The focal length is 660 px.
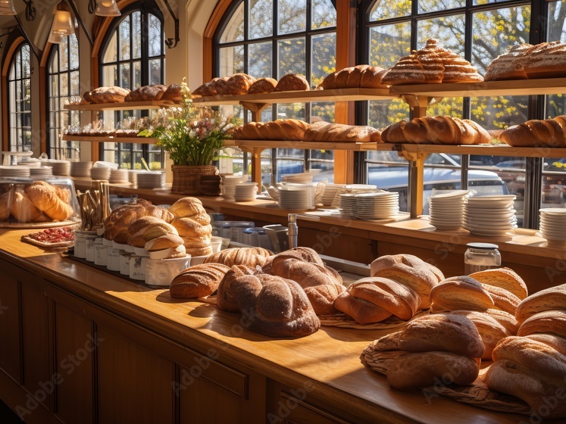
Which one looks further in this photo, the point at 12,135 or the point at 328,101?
the point at 12,135

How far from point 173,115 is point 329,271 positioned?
10.8 feet

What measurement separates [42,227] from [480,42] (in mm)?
2782

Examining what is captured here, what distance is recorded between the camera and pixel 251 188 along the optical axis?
15.0 feet

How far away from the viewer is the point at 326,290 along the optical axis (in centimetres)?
171

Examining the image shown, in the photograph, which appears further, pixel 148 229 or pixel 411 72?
pixel 411 72

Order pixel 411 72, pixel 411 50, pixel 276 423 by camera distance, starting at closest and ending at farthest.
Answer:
pixel 276 423
pixel 411 72
pixel 411 50

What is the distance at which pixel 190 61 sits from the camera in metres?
6.13

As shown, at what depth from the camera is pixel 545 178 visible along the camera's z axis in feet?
12.6

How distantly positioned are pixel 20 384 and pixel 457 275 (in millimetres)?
2095

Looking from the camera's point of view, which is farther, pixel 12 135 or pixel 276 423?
pixel 12 135

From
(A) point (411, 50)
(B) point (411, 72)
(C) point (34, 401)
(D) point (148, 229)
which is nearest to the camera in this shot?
(D) point (148, 229)

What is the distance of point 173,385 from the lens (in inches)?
71.3

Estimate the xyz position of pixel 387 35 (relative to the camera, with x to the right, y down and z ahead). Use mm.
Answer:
(722, -1219, 4622)

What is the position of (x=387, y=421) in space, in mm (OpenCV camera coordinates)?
(178, 358, 1143)

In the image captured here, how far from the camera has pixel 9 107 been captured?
34.9 feet

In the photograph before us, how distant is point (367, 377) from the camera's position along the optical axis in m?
1.30

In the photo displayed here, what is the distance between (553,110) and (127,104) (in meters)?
3.77

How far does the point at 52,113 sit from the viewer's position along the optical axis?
9.08 meters

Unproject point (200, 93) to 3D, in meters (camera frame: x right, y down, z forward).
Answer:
(-0.65, -0.93, 5.15)

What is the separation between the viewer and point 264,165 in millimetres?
5702

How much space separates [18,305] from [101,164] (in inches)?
142

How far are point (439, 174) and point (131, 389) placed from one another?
289cm
